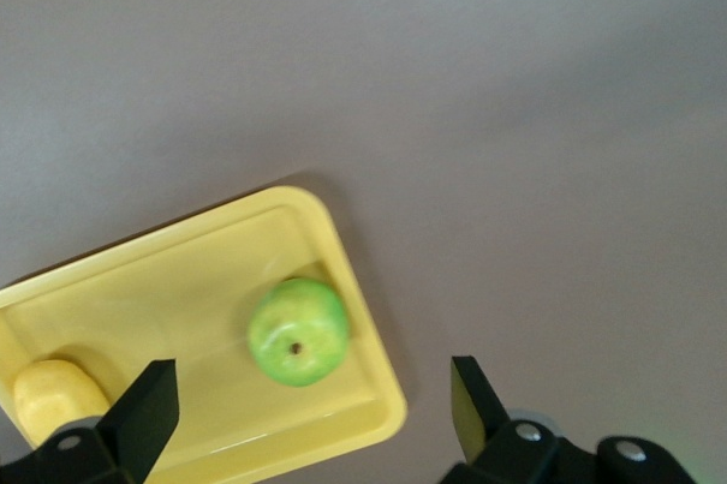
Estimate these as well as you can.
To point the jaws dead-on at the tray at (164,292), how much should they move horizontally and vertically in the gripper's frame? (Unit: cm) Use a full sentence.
The sideways and vertical offset from the gripper's axis to the tray at (164,292) is 14.5 cm left and 5.1 cm down.
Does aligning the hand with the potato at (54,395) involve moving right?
Nope.
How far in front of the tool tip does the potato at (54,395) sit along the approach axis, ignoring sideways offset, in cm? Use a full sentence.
Looking down the gripper's axis, the fingertips are behind the potato at (54,395) by 20.7 cm.
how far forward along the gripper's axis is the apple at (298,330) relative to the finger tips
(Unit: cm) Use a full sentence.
Measured along the approach axis, the fingertips are short of the apple at (298,330) by 17.8 cm.
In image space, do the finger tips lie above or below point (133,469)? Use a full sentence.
In the picture, the finger tips are above point (133,469).
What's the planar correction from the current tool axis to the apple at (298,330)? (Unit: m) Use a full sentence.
The alignment correction needed for the apple at (298,330) in the gripper's frame is 0.022 m left and 0.061 m down.
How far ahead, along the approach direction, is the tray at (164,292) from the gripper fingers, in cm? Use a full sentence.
In the gripper's forward direction, the gap from the tips to the tray at (164,292) measures 23.8 cm.
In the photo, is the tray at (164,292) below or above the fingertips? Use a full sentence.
The tray at (164,292) appears above the fingertips in the photo.
